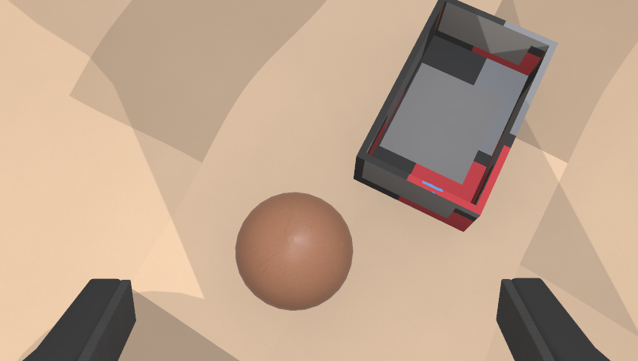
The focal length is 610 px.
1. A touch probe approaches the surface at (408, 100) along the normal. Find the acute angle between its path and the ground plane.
90 degrees
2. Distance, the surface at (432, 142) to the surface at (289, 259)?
7.5 cm
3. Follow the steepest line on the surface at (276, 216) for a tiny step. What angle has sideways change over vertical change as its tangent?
64 degrees
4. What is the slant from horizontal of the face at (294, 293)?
52 degrees
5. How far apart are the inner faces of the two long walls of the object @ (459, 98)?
3.7 cm
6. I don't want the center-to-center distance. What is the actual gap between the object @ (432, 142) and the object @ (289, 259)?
1.7 cm
